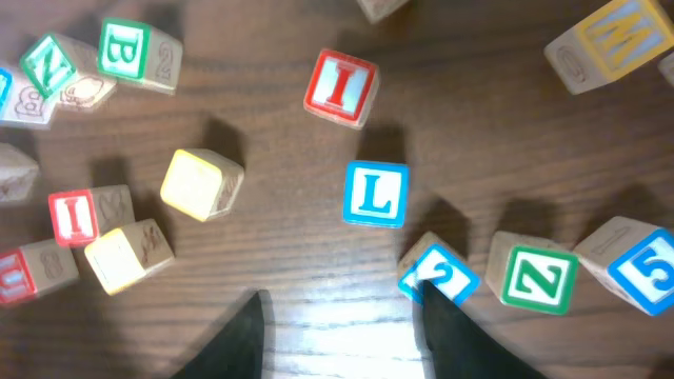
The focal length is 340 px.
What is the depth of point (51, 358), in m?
0.25
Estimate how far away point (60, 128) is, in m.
0.23
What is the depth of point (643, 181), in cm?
17.6
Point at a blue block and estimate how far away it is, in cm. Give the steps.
Position in the image: (377, 180)
Endpoints: (373, 226), (379, 162)
Size in the image = √((379 - 373)² + (226 - 162)²) = 64 px
Actual size ≈ 3.2 cm
Distance from the camera = focal length × actual size / size in the image = 340 × 3.2 / 64 = 17.0 cm
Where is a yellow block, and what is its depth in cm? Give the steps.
Position in the image: (193, 180)
Endpoints: (180, 209), (203, 160)
Size in the image = √((203 - 180)² + (209 - 160)²) = 54 px
Actual size ≈ 3.0 cm
Distance from the camera = focal length × actual size / size in the image = 340 × 3.0 / 54 = 18.9 cm
